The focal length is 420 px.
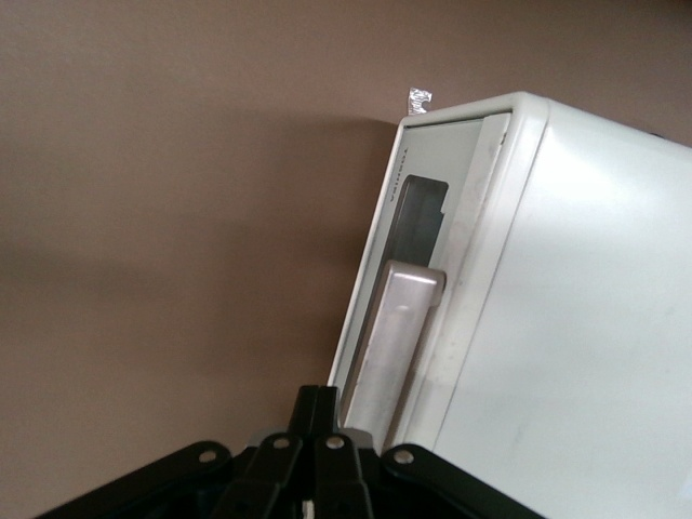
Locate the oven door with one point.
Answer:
[418,207]

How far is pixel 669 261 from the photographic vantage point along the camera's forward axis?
0.636ft

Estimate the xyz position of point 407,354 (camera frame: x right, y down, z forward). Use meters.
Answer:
(0.026, 0.044, 0.196)

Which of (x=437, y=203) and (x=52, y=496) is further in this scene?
(x=52, y=496)

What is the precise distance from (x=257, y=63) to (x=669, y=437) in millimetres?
365

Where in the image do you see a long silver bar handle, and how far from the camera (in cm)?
(394, 336), 19.3 cm

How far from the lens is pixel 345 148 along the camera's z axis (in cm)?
35.5

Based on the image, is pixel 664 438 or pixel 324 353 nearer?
pixel 664 438

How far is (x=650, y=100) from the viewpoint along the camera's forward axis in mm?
394

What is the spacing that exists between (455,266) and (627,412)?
0.410 ft

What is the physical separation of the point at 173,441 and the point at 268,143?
29.6 centimetres

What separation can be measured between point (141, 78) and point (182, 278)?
0.161 meters

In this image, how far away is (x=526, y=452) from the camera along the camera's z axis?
20.7 cm

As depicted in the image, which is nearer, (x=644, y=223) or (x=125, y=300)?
(x=644, y=223)

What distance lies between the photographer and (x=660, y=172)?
0.182 metres

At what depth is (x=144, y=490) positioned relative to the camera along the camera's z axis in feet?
0.289

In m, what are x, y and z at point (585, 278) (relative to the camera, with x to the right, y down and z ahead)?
(0.106, 0.008, 0.188)

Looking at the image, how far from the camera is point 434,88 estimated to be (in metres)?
0.355

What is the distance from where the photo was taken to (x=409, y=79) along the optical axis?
0.349m
